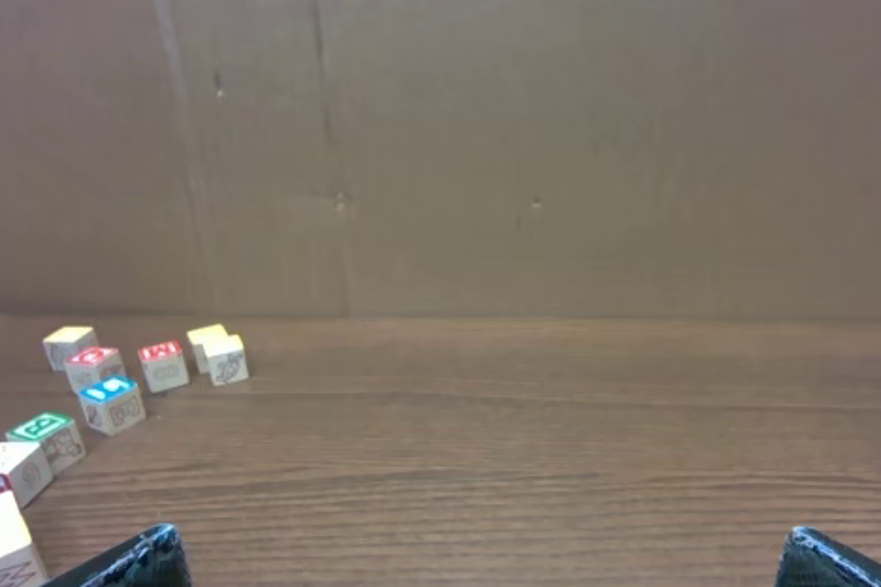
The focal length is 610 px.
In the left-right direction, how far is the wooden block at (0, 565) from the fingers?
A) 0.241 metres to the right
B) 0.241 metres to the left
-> B
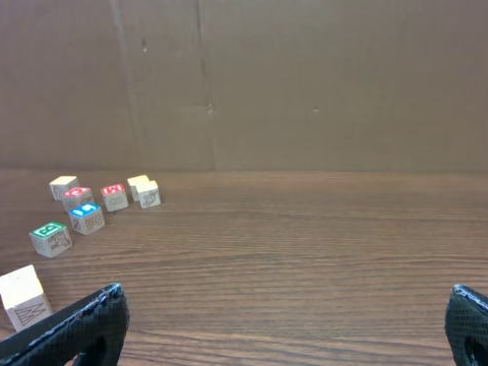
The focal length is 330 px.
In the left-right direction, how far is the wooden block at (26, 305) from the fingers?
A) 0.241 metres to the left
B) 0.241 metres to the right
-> A
